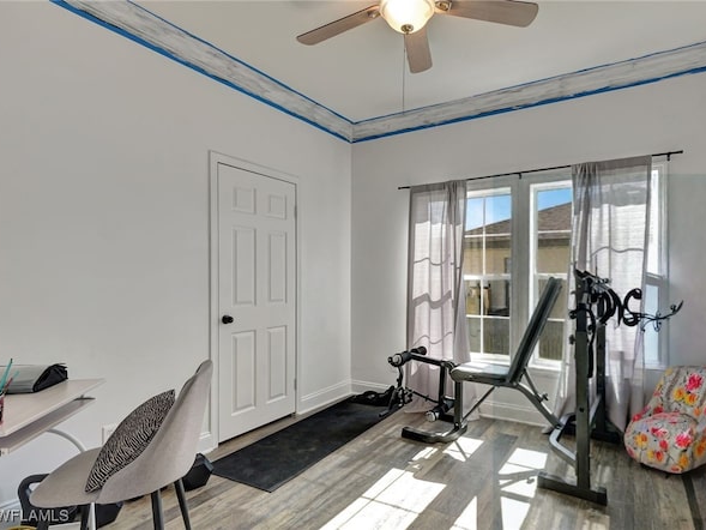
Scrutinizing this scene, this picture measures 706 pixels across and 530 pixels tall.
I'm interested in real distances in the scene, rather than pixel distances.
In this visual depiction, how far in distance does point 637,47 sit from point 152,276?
3.57 m

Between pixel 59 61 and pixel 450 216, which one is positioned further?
pixel 450 216

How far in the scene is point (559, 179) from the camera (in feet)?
10.7

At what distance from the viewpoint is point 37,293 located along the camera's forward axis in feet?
6.96

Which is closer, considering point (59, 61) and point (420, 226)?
point (59, 61)

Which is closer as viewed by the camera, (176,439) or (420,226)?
(176,439)

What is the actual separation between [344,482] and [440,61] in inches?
116

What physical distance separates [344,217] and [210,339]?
197 cm

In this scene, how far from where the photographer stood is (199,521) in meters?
2.12

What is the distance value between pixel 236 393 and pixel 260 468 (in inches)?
25.6

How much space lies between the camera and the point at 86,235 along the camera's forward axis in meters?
2.30

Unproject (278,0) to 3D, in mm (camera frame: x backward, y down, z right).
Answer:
(-2306, -1492, -418)

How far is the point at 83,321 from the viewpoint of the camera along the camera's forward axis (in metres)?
2.29

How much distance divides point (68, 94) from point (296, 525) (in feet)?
8.48

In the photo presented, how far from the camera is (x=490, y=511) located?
217 cm

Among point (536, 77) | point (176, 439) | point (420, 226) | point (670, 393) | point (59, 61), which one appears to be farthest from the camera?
point (420, 226)

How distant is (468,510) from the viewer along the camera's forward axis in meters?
2.18

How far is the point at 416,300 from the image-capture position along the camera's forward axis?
3834 millimetres

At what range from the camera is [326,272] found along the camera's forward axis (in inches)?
161

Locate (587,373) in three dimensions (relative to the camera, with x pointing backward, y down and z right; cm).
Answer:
(-234, 64, 138)

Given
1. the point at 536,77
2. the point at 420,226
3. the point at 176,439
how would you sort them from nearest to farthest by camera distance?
the point at 176,439
the point at 536,77
the point at 420,226

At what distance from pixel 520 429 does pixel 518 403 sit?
245 millimetres

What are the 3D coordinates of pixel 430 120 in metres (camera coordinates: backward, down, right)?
(-3.86, -1.38, 0.75)
